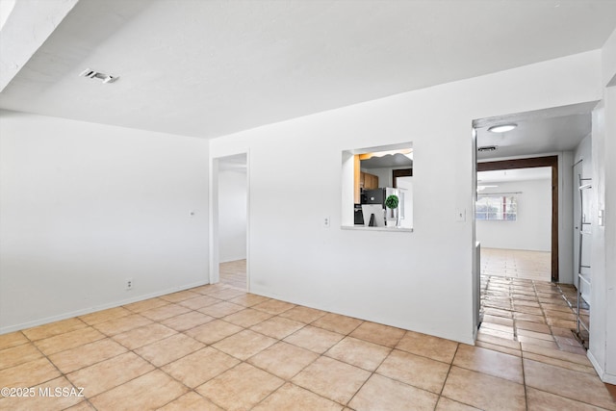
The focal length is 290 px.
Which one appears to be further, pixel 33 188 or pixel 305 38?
pixel 33 188

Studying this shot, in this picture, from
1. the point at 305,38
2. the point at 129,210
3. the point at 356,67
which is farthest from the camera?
the point at 129,210

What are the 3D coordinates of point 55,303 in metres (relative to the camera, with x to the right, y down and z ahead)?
(-2.98, 1.16, 3.47)

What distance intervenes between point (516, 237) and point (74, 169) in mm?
11849

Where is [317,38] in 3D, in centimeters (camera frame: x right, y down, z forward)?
(6, -114, 201)

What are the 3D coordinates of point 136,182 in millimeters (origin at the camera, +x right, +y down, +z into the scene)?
(-2450, -329, 4195)

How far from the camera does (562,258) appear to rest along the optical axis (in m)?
5.31

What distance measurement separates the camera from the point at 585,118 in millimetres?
3641

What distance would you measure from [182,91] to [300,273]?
8.35 feet

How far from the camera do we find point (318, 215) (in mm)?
3779

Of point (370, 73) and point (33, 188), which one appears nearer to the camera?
point (370, 73)

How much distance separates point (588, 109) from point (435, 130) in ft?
3.76

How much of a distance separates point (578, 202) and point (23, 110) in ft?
25.8

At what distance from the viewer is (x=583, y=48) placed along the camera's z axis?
218cm

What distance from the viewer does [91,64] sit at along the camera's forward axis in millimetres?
2305

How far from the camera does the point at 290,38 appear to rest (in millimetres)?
2012

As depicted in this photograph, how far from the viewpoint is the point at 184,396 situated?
2.02m

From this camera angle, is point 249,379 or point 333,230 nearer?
point 249,379

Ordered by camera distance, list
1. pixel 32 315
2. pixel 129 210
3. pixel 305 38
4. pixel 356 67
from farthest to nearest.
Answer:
pixel 129 210 → pixel 32 315 → pixel 356 67 → pixel 305 38

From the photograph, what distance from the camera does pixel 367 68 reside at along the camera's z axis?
8.16 feet

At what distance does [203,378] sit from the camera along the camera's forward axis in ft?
7.32

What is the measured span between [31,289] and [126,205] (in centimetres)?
136

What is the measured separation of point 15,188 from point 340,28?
12.5ft
